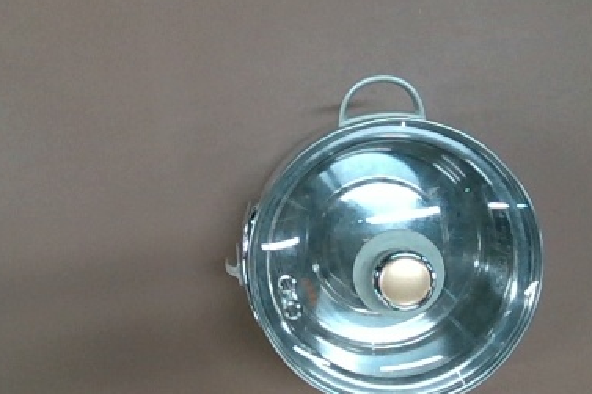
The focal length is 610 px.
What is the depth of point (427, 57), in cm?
61.2
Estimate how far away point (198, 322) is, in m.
0.64
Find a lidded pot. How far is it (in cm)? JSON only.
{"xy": [399, 264], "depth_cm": 44.7}
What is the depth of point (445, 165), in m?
0.53
